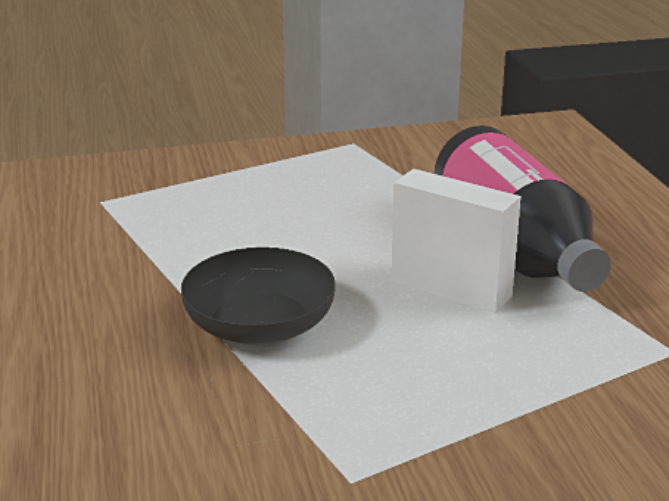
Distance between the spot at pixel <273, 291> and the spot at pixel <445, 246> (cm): 11
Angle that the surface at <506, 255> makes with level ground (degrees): 90
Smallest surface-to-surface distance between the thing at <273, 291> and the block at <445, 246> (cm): 5
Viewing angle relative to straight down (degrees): 61
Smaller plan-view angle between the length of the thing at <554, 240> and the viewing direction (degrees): 19
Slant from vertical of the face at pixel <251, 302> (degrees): 90
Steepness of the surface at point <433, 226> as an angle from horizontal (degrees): 90
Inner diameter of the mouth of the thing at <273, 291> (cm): 9
